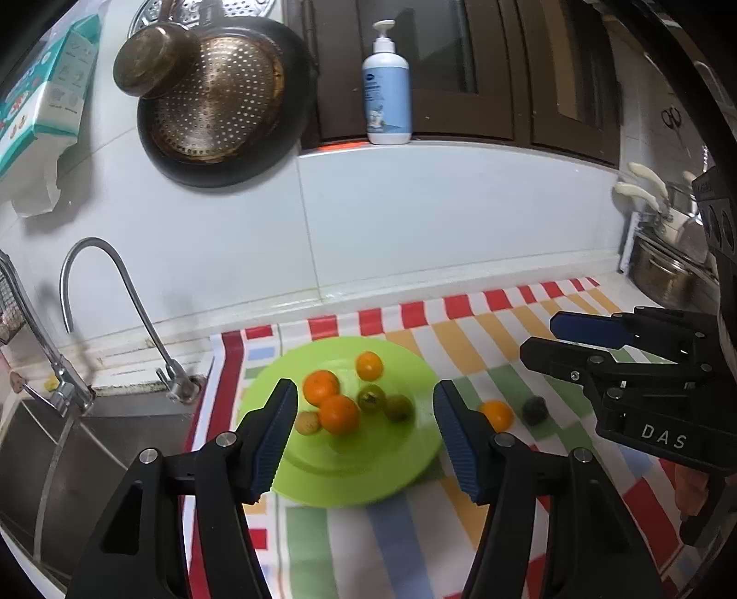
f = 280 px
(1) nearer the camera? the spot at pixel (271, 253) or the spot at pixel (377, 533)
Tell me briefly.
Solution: The spot at pixel (377, 533) sits closer.
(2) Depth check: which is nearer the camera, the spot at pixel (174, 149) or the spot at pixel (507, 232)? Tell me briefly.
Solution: It looks like the spot at pixel (174, 149) is nearer.
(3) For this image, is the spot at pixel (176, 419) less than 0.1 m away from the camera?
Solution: no
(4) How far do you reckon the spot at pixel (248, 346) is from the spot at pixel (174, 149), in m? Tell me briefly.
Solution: They're about 0.287 m apart.
